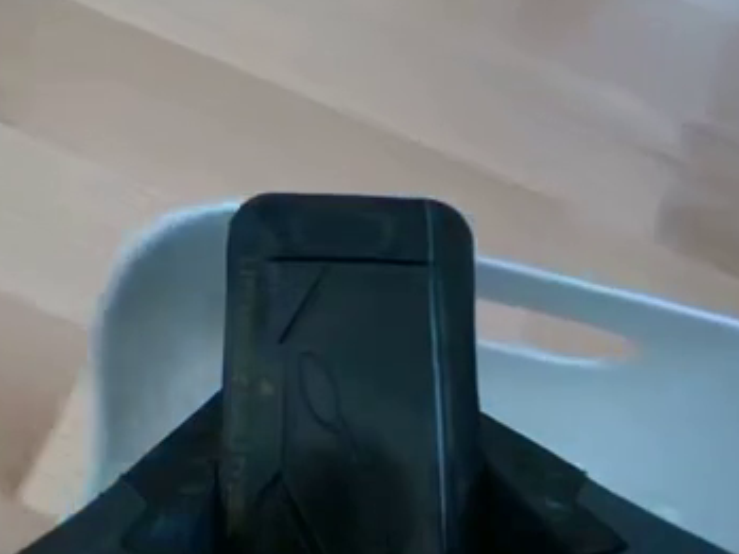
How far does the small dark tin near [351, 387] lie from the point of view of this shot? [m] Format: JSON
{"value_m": 0.079}
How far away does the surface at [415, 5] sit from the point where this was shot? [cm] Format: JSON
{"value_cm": 23.8}
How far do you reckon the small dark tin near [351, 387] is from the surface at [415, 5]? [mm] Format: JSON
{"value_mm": 191}
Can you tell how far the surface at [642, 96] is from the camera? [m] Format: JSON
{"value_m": 0.244}
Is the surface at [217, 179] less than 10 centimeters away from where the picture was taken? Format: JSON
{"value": false}
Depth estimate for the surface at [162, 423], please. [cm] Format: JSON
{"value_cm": 16.4}
